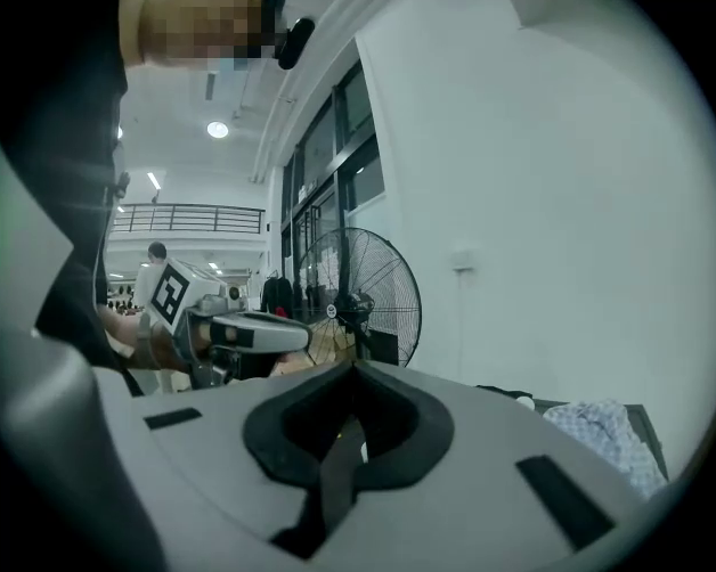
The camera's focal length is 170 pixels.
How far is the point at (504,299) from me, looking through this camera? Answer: Roughly 21.3 inches from the viewpoint.
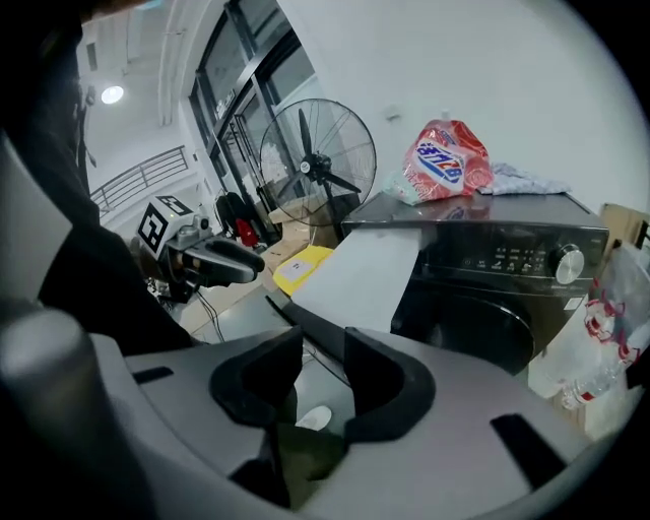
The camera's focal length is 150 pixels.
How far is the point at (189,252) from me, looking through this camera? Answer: Roughly 6.5 inches from the viewpoint.
